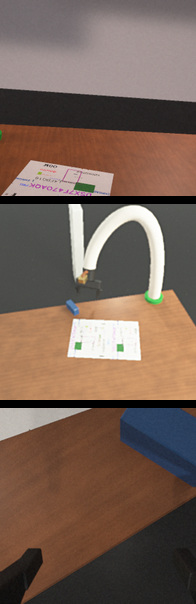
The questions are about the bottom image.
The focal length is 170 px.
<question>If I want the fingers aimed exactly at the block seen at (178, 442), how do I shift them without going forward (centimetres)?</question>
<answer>right by 4.5 cm, up by 7.2 cm</answer>
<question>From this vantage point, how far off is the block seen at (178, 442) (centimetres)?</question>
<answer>11.0 cm</answer>
